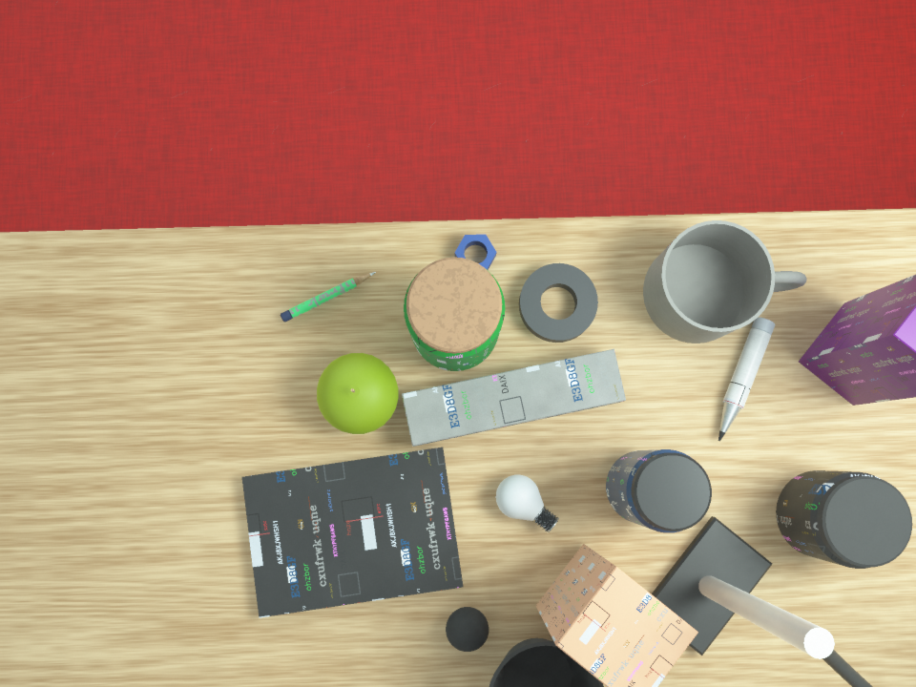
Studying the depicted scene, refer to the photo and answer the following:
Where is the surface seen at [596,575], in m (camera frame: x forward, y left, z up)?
(0.711, -0.100, -0.168)

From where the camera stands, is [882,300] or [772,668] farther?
[772,668]

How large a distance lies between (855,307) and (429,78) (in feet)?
3.34

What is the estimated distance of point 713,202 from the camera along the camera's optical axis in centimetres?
165.0

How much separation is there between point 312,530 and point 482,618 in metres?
0.16

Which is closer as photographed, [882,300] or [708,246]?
[882,300]

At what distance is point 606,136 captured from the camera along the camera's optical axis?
1664mm

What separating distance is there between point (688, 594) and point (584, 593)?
17.0 cm

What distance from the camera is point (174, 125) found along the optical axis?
1.67m

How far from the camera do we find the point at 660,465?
733 mm

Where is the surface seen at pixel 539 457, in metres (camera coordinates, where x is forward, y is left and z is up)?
(0.865, -0.072, -0.100)

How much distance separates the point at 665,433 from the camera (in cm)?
86.7

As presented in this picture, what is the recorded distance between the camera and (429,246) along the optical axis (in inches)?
34.91

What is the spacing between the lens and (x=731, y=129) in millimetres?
1665

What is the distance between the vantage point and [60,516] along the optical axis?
86.0cm

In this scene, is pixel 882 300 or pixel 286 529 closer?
pixel 882 300

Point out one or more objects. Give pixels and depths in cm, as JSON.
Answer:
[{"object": "jar", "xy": [844, 518], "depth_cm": 75.0}, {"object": "book", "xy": [351, 532], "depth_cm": 84.6}]

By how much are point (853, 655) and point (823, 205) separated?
98.5 centimetres
